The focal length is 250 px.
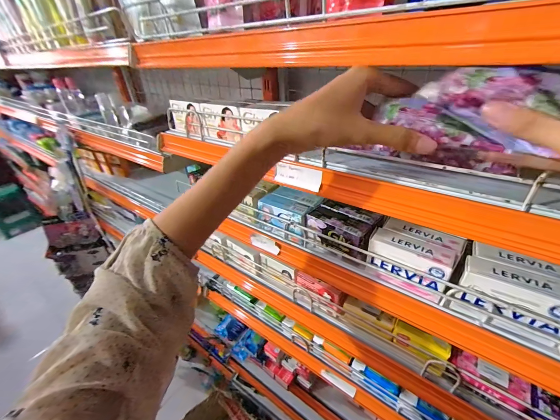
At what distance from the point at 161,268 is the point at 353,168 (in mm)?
238

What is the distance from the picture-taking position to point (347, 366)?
51.0 centimetres

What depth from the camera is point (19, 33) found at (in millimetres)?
743

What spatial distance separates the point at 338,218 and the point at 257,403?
1021 mm

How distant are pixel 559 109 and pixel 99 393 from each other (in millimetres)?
394

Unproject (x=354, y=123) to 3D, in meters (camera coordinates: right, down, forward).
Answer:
(0.063, -0.072, 0.210)

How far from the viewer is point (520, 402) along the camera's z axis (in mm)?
314

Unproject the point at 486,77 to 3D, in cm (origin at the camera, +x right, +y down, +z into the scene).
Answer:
(14.8, -9.5, 18.1)

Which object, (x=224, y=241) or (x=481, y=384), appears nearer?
(x=481, y=384)

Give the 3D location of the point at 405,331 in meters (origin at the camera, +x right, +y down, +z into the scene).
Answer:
(0.192, 0.186, 0.386)

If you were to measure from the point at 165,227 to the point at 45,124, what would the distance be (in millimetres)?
1237

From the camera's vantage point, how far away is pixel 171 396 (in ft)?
4.23

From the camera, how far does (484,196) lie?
234 millimetres

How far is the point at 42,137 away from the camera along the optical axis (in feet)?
4.12

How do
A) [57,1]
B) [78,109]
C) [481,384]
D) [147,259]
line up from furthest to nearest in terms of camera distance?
[78,109] → [57,1] → [481,384] → [147,259]

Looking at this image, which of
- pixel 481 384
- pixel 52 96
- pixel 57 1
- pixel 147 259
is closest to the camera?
pixel 147 259

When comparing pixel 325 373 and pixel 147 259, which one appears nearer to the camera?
pixel 147 259

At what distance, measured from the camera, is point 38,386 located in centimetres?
19.3

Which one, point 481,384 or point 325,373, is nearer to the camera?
point 481,384

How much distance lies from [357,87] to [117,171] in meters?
1.02

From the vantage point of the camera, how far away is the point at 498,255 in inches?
11.53

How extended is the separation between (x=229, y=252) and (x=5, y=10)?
89.9 centimetres

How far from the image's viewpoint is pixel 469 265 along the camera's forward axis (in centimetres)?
28.4
